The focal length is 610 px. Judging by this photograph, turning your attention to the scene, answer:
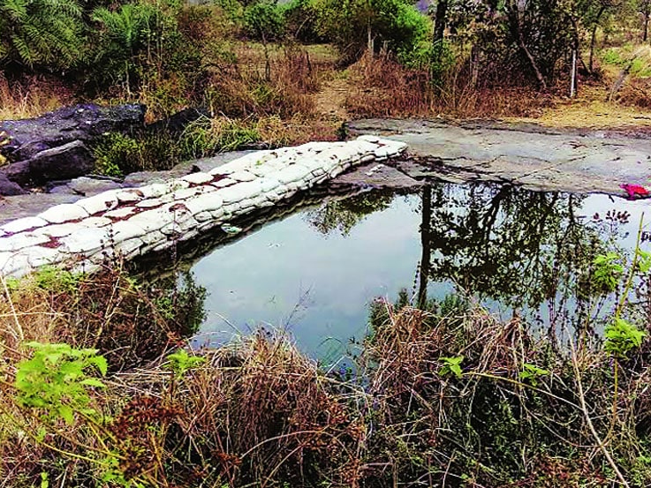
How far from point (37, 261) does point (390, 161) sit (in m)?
4.01

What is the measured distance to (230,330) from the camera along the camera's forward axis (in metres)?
3.57

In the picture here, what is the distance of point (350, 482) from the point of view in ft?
6.74

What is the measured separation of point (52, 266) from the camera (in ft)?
12.0

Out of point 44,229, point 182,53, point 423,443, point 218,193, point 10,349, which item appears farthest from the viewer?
point 182,53

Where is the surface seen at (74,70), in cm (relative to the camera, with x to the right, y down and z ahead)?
(-352, -244, 849)

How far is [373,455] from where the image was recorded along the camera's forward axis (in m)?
2.34

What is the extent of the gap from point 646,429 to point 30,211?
437cm

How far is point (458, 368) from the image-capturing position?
7.00ft

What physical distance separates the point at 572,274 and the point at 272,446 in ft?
8.33

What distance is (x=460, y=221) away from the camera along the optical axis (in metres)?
5.24

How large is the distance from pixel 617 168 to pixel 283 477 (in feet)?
17.1

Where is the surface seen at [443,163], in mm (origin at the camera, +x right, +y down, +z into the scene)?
(1259, -856, 6508)

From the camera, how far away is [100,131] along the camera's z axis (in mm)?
6732

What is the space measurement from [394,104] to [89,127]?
4.15 meters

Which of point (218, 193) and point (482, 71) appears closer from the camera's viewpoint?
point (218, 193)

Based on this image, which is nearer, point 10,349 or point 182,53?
point 10,349

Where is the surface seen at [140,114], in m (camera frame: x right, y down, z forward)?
(-2.16, -1.51, 7.07)

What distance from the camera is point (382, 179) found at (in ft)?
20.2

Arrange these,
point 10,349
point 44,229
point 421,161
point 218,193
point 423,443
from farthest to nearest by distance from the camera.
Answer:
point 421,161 → point 218,193 → point 44,229 → point 423,443 → point 10,349

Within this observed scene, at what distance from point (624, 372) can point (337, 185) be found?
3.85 metres

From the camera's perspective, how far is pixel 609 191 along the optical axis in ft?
18.4

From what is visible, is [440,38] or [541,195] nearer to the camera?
[541,195]
